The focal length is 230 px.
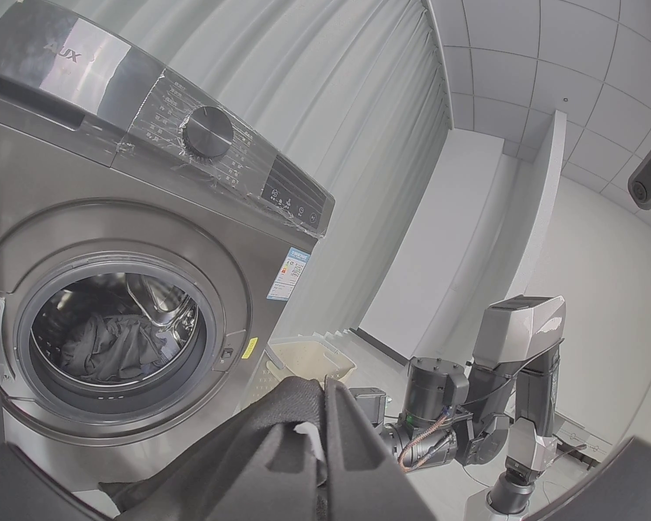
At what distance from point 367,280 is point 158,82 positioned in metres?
2.187

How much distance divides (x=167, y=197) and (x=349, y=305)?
205.4 centimetres

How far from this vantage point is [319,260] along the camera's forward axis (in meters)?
1.475

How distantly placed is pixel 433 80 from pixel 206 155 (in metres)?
2.461

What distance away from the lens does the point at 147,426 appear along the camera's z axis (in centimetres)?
30.2

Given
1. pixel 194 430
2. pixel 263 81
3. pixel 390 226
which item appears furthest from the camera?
pixel 390 226

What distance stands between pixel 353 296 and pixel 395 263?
2.503 feet

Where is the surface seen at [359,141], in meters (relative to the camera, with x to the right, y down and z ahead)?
(0.205, -0.717, 1.265)

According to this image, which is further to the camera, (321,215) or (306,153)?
(306,153)

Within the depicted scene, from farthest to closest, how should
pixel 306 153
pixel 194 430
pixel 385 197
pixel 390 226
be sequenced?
pixel 390 226
pixel 385 197
pixel 306 153
pixel 194 430

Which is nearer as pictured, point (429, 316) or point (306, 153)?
point (306, 153)

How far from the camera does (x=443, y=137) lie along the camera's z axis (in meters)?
2.402

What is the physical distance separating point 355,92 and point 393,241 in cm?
155.6

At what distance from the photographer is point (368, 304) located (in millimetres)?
2595

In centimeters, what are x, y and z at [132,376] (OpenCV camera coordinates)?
(-38.7, 23.5, 33.3)

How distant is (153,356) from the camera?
399mm

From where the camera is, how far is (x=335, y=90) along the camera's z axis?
3.172 ft

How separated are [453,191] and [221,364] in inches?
110.13

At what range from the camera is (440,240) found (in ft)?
7.833

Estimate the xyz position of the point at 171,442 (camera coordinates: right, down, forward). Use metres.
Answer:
(-0.344, 0.411, 0.357)

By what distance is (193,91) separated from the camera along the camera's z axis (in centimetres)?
19.4

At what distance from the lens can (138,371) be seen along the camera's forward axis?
350mm

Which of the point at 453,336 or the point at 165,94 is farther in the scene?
the point at 453,336
